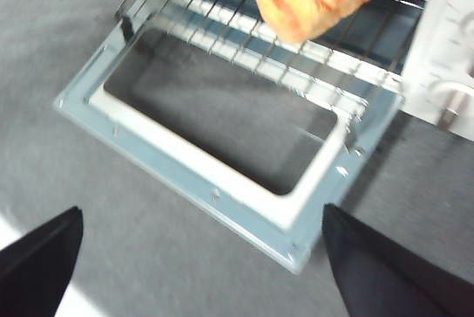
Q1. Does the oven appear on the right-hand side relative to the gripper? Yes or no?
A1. Yes.

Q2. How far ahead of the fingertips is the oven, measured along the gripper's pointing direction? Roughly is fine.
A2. 25 cm.

